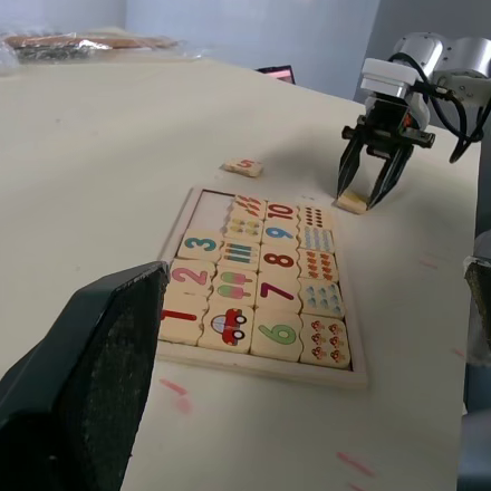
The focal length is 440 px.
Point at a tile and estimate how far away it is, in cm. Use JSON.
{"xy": [275, 334], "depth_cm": 24.5}
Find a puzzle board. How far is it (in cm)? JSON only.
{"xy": [258, 301], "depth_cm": 26.6}
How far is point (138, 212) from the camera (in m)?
0.330
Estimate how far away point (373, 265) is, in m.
0.337
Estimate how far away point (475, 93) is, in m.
0.422
